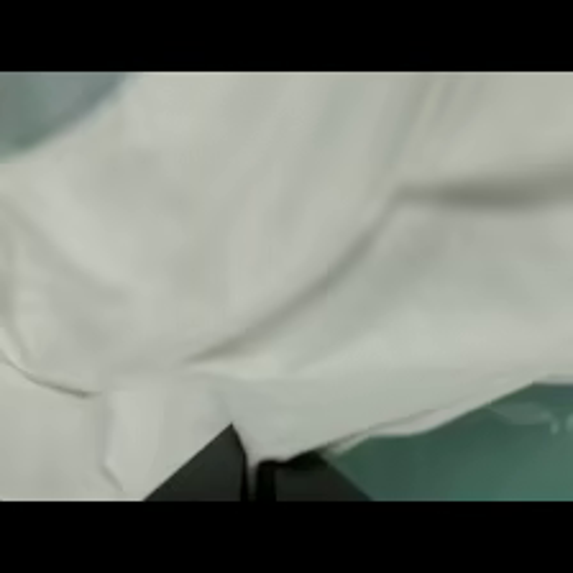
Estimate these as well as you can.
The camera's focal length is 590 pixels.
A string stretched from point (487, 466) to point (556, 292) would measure 3.5 inches.
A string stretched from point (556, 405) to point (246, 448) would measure 6.3 inches.
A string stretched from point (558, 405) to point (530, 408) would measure 0.5 inches.
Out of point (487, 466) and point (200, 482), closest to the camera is point (200, 482).
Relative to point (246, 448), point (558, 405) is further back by 3.4 inches.
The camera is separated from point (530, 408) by 10.4 inches.
